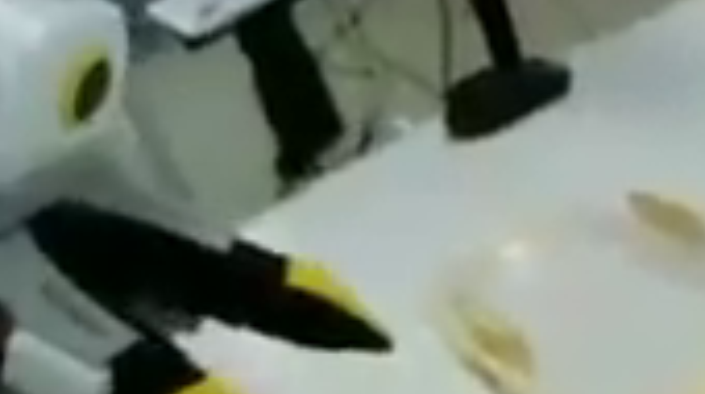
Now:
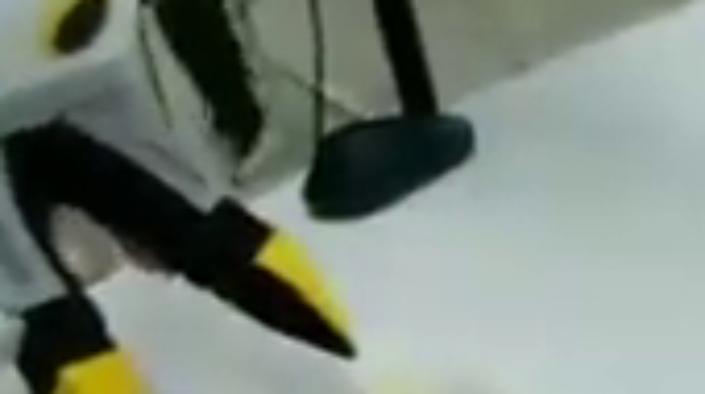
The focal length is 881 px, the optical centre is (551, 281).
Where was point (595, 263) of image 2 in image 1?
[667, 141]
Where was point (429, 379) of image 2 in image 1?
[556, 215]
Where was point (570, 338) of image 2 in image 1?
[653, 181]
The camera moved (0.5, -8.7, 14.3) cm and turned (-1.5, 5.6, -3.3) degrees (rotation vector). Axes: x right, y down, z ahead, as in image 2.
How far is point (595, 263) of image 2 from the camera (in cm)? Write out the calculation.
In image 1: (667, 141)
Lens distortion: small
Corrected for the turn = (667, 141) rotated by (1.5, -5.6, 3.3) degrees = (589, 123)
Shift in y = 123 − 263 = -140 px
Pixels from centre = 123 − 281 = -158 px
Depth = (focal length × move down − pixels from centre × move ahead) / shift = (881 × (-8.7) − (-158) × 14.3) / (-140) = (-7664.7 − (-2259.4)) / (-140) = -5405.3 / (-140) = 38.6 cm
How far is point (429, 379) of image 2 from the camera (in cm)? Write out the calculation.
In image 1: (556, 215)
Lens distortion: small
Corrected for the turn = (556, 215) rotated by (1.5, -5.6, 3.3) degrees = (474, 189)
Shift in y = 189 − 379 = -190 px
Pixels from centre = 189 − 281 = -92 px
Depth = (focal length × move down − pixels from centre × move ahead) / shift = (881 × (-8.7) − (-92) × 14.3) / (-190) = (-7664.7 − (-1315.6)) / (-190) = -6349.1 / (-190) = 33.4 cm
